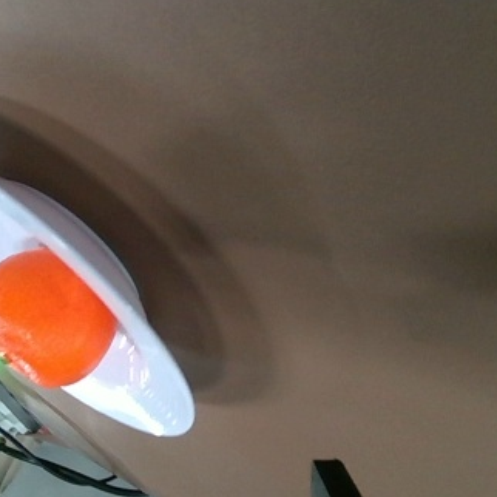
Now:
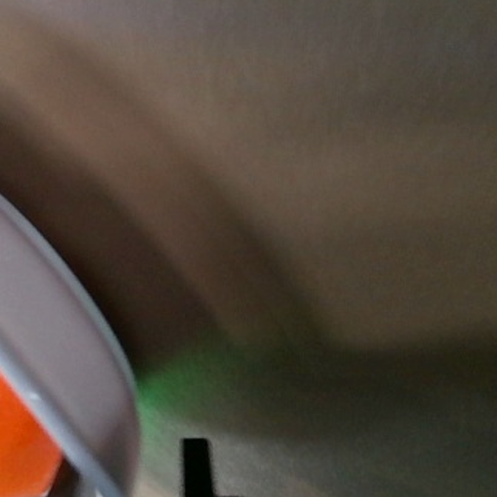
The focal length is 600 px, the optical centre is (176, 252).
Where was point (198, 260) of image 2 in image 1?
[149, 260]
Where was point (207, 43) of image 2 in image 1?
[167, 205]
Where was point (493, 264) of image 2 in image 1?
[256, 286]
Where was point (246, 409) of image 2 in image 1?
[162, 318]
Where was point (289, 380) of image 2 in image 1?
[185, 308]
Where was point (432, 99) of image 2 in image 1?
[239, 244]
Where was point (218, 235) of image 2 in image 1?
[160, 254]
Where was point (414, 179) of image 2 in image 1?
[234, 260]
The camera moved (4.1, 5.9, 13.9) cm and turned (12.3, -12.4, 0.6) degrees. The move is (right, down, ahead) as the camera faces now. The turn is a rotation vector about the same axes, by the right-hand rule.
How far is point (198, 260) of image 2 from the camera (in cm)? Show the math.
Match in image 1: (149, 260)
Lens distortion: small
Without the rotation = (149, 260) rotated by (-12.3, 12.4, -0.6) degrees = (282, 392)
Parallax in y = 392 - 260 = 132 px
Pixels from centre = 392 - 252 = 140 px
Depth = (focal length * move down - pixels from centre * move ahead) / parallax = (600 * 5.9 - 140 * 13.9) / 132 = (3540 - 1946) / 132 = 1594 / 132 = 12.1 cm
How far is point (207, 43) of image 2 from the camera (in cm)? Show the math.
Match in image 1: (167, 205)
Lens distortion: small
Without the rotation = (167, 205) rotated by (-12.3, 12.4, -0.6) degrees = (300, 335)
Parallax in y = 335 - 43 = 292 px
Pixels from centre = 335 - 252 = 83 px
Depth = (focal length * move down - pixels from centre * move ahead) / parallax = (600 * 5.9 - 83 * 13.9) / 292 = (3540 - 1153.7) / 292 = 2386.3 / 292 = 8.2 cm
